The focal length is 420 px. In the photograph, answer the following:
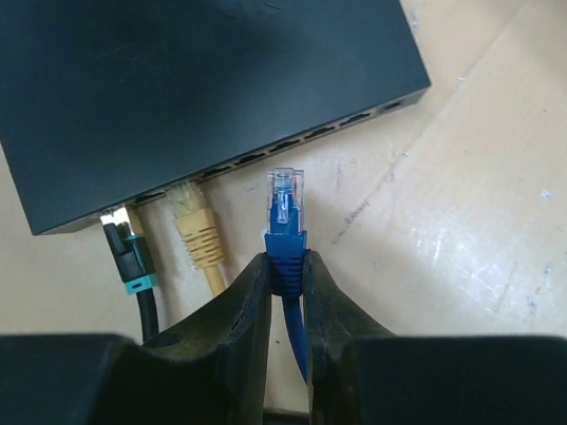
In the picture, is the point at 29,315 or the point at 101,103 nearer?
the point at 101,103

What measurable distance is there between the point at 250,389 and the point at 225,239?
0.093 metres

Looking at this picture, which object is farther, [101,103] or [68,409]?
[101,103]

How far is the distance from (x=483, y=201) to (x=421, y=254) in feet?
0.107

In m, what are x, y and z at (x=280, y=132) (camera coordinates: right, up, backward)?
(-0.001, 0.028, -0.148)

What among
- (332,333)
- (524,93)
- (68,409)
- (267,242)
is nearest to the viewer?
(68,409)

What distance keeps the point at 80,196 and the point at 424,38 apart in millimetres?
147

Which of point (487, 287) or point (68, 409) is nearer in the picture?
point (68, 409)

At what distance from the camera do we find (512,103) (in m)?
0.162

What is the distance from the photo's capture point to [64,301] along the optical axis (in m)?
0.181

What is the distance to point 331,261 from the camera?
170mm

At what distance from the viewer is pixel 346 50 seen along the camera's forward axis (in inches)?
5.71

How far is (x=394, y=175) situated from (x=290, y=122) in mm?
50

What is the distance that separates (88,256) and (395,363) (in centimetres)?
17.4

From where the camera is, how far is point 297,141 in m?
0.162

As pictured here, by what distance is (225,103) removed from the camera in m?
0.150

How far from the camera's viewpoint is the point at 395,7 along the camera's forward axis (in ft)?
0.469

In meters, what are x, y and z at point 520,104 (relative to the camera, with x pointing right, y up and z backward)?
(0.095, 0.043, -0.162)

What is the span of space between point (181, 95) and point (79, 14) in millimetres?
49

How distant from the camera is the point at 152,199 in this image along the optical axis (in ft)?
0.566

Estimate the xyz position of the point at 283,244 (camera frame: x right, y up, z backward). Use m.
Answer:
(0.000, -0.010, -0.138)

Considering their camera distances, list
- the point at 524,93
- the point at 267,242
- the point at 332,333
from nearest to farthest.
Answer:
the point at 332,333 → the point at 267,242 → the point at 524,93

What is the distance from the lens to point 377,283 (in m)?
0.168
